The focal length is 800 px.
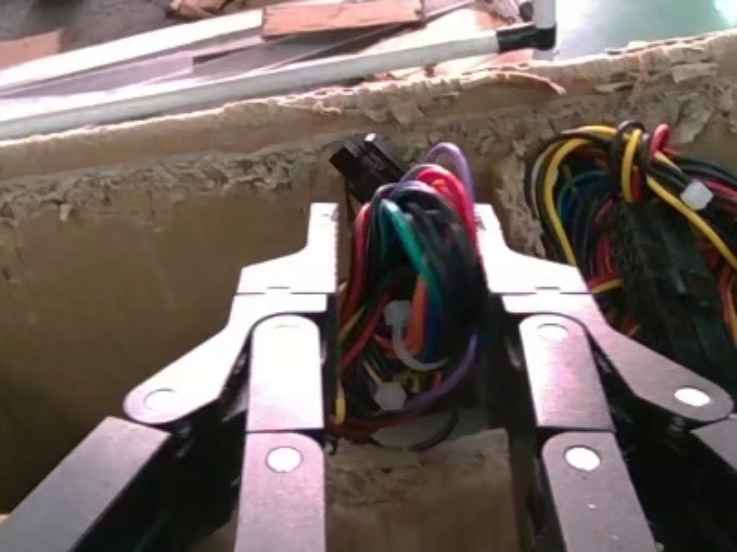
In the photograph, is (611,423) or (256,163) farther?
(256,163)

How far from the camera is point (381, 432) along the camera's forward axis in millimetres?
153

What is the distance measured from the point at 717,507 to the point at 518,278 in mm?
46

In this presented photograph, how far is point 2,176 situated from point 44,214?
0.01 metres

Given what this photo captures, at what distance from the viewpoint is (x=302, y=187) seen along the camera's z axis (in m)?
0.20

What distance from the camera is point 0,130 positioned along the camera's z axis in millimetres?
1071

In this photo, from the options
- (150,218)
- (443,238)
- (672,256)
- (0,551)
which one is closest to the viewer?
(0,551)

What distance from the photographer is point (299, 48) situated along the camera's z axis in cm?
114.6

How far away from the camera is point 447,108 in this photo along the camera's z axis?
0.20 meters

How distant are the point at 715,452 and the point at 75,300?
0.18 m

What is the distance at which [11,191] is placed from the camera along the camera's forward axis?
19.9 cm

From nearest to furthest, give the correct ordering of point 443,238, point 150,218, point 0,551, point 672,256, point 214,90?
point 0,551 < point 443,238 < point 672,256 < point 150,218 < point 214,90

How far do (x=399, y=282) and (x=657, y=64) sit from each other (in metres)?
0.10

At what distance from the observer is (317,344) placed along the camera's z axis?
4.22 inches

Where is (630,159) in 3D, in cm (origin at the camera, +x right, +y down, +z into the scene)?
(5.9, -2.6, 18.0)

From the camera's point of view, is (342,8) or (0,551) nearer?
(0,551)

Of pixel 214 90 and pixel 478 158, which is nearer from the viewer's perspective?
pixel 478 158

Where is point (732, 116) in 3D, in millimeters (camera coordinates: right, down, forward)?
(91, -40, 199)

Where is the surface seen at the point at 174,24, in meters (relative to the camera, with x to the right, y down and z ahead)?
(-0.313, -0.405, 1.253)

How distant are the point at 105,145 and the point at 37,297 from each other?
2.11 inches

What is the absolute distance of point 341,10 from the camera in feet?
3.92

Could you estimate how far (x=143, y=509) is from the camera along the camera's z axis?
0.09 metres

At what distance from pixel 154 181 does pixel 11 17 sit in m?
1.34
